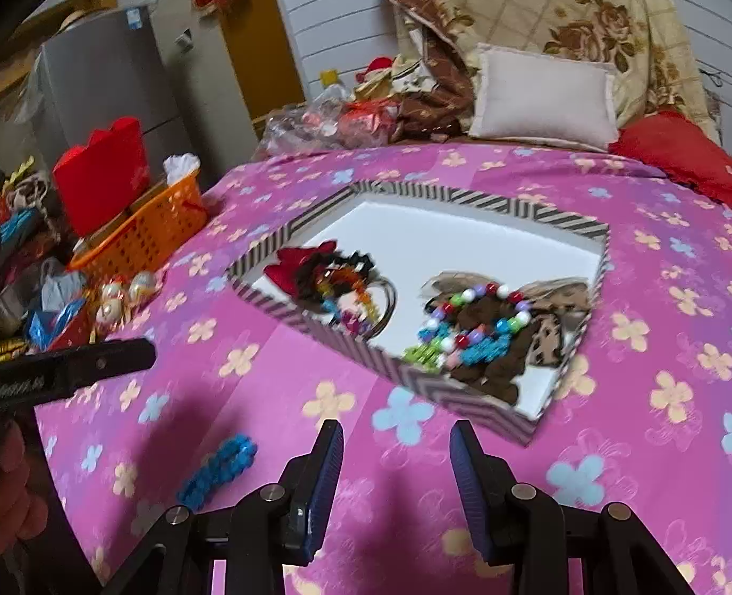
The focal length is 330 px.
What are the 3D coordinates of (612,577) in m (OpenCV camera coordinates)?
(0.050, 0.055, 0.033)

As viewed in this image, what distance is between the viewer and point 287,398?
0.231 m

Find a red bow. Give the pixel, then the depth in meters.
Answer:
(295, 267), 0.302 meters

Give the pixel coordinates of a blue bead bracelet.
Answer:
(218, 469)

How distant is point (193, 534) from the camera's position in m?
0.057

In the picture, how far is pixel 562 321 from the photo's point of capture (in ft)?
0.662

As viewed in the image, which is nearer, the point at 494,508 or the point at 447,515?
the point at 494,508

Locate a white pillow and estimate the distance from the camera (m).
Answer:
[545, 97], 0.664 m

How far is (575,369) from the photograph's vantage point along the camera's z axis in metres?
0.186

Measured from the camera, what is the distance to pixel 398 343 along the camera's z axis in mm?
243

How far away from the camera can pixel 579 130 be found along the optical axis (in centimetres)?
62.7

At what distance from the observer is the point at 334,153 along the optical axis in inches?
31.54

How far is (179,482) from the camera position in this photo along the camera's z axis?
0.192m

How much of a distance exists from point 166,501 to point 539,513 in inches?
9.95

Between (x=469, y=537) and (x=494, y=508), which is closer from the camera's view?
(x=494, y=508)

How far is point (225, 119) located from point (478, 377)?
1742 millimetres

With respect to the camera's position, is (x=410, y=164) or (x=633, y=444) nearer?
(x=633, y=444)

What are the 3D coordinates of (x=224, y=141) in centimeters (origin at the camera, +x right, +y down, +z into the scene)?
(-75.4, -85.1, 148.9)

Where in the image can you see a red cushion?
(691, 158)

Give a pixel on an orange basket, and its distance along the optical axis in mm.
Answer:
(144, 230), 501 mm

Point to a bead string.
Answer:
(343, 288)

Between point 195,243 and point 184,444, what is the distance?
45.0 cm

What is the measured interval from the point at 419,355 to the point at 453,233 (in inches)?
7.28
